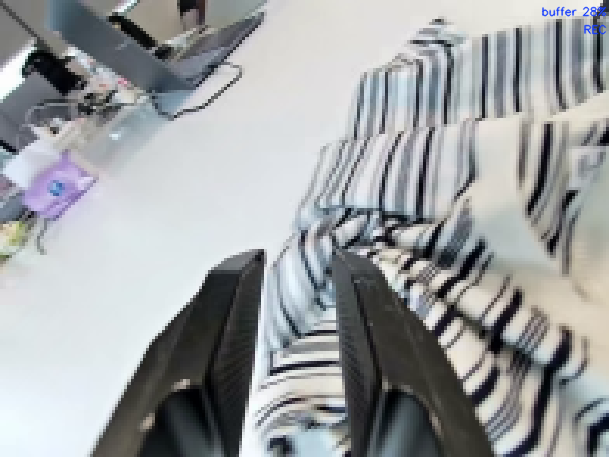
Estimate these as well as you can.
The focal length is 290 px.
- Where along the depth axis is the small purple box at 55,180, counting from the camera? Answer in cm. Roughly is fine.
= 53
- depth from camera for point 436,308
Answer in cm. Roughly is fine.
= 13
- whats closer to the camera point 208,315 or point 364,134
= point 208,315
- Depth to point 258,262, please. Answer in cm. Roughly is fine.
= 9
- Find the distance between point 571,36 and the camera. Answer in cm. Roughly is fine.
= 18
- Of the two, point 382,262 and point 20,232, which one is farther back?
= point 20,232
